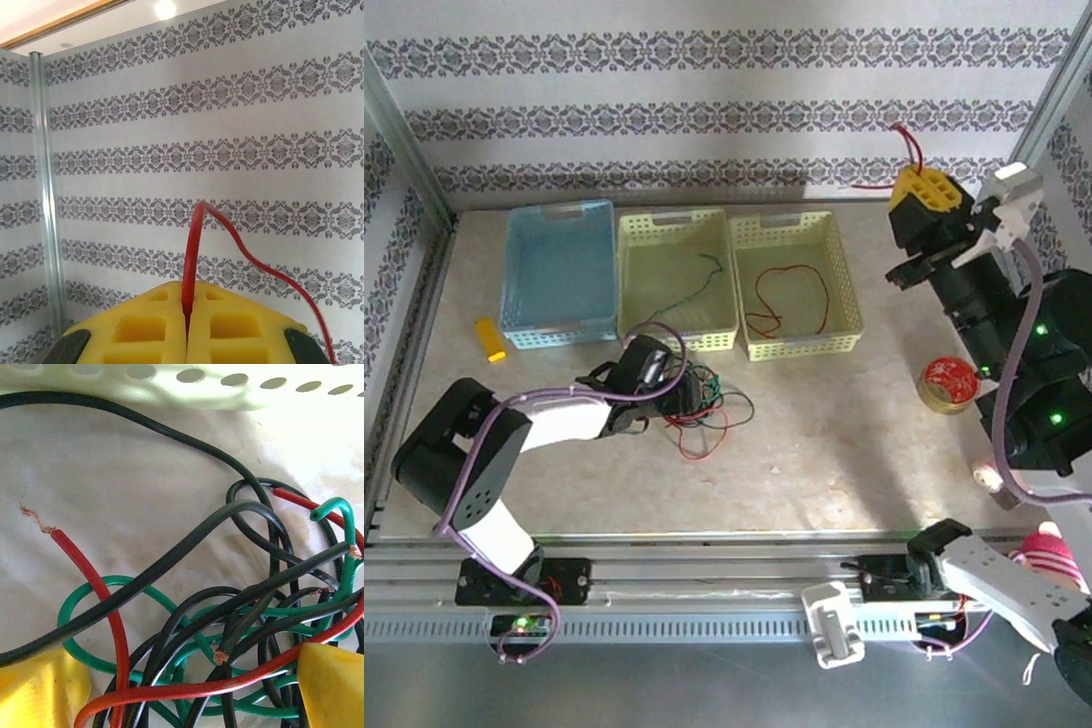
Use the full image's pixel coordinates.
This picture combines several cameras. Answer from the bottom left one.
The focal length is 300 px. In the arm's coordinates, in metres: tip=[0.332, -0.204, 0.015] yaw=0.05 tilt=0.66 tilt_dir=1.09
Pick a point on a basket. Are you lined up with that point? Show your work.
Basket: at (101, 384)
Going straight down, the gripper lands at: (189, 657)
Offset right in the picture ≈ -0.030 m
Offset up in the picture ≈ 0.080 m
Picture right, in the arm's axes = (cos(yaw), sin(yaw)) = (cos(0.05), sin(0.05)) = (0.999, 0.050)
Picture up, in the arm's axes = (-sin(yaw), cos(yaw)) = (-0.050, 0.999)
Move = offset right × picture right + offset up × picture up = -0.030 × (0.999, 0.050) + 0.080 × (-0.050, 0.999) = (-0.034, 0.078) m
New position = tip + move = (0.332, -0.204) + (-0.034, 0.078) = (0.298, -0.126) m
Length of the move = √((-0.034)² + 0.078²) = 0.085 m
Lined up (within 0.02 m)? 0.085 ≥ 0.02, so no
